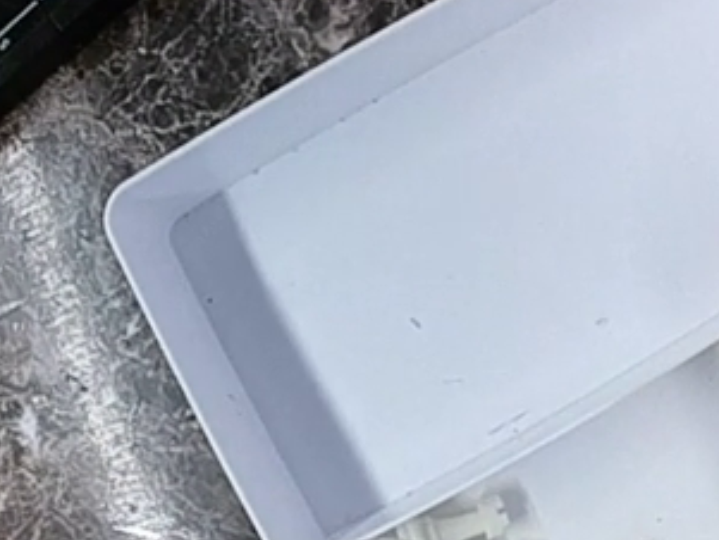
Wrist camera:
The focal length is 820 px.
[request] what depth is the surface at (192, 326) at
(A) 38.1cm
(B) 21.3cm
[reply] B
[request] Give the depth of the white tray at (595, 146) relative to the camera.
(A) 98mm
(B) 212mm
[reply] B
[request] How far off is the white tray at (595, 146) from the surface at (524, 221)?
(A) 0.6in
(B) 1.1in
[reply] B
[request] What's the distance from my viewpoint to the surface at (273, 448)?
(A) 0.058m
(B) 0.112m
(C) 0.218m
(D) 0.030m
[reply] C
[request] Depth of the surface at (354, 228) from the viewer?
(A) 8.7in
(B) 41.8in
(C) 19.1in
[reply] A
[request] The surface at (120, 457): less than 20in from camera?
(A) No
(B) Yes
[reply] B
